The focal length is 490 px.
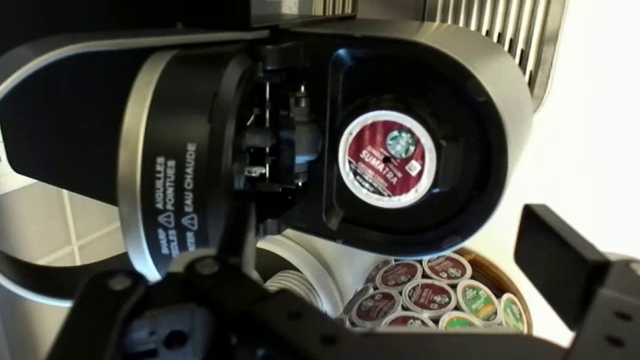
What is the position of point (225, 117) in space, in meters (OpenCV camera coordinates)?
(-0.036, -0.024, 0.183)

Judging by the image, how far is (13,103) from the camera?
0.330 metres

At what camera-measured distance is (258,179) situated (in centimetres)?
27.8

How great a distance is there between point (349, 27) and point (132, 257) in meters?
0.167

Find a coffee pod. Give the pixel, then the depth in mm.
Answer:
[387, 161], 255 mm

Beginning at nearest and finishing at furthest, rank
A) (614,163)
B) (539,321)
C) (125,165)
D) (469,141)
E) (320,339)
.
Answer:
(320,339), (125,165), (469,141), (614,163), (539,321)

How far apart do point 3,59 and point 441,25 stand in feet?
0.749

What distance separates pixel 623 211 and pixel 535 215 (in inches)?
15.81

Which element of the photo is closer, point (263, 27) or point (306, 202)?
point (263, 27)

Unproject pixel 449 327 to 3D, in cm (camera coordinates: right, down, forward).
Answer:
(11.3, 13.0, 44.2)

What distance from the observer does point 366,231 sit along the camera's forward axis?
27.9 cm

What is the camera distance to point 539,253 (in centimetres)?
15.0

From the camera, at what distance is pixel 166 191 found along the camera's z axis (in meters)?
0.177

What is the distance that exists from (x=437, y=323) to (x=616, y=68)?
27.8cm

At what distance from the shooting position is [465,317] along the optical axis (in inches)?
18.18

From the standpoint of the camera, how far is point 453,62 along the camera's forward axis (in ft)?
0.742

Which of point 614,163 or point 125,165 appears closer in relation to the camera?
point 125,165

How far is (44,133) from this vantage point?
32.2 cm
